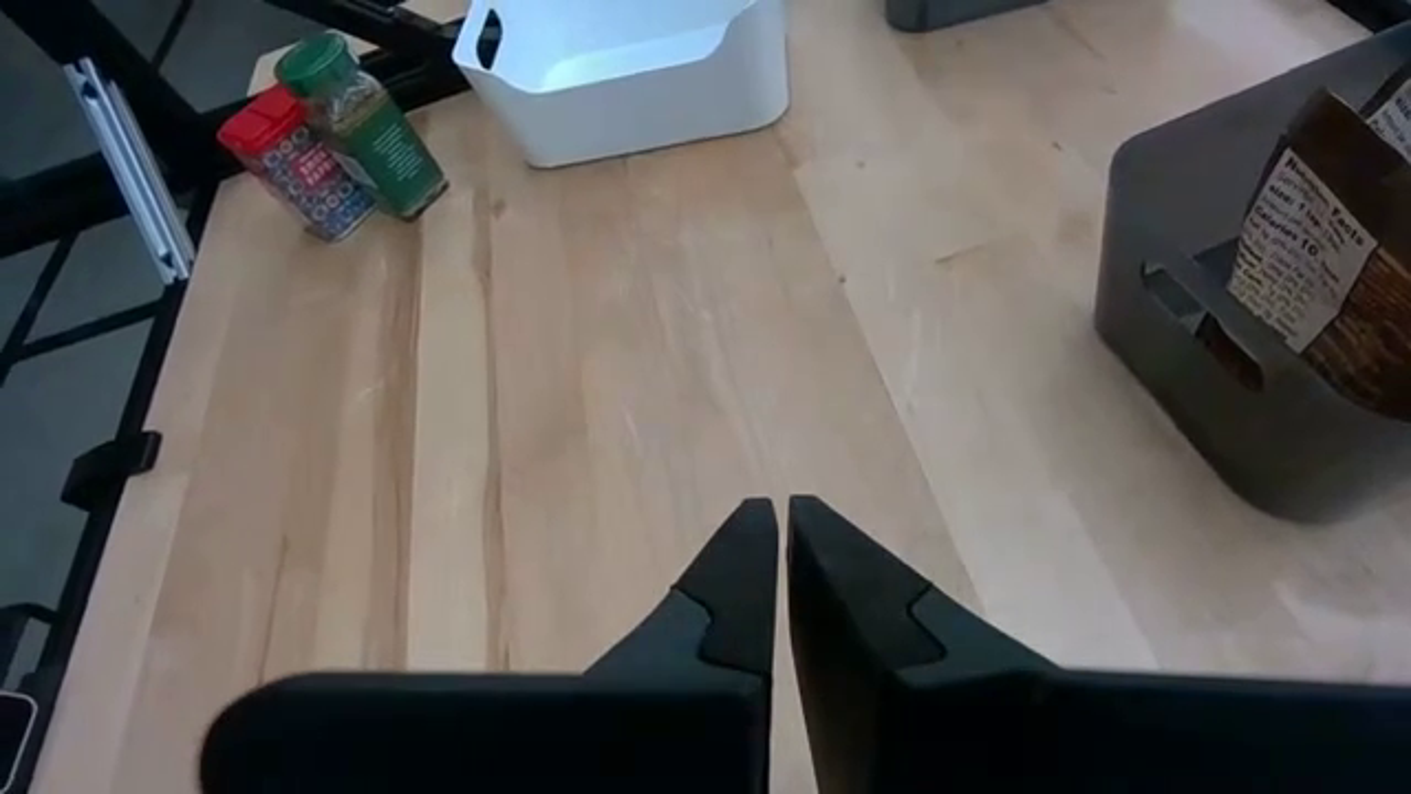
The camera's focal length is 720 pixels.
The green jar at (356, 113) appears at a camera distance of 42cm.
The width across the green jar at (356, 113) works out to 5cm.
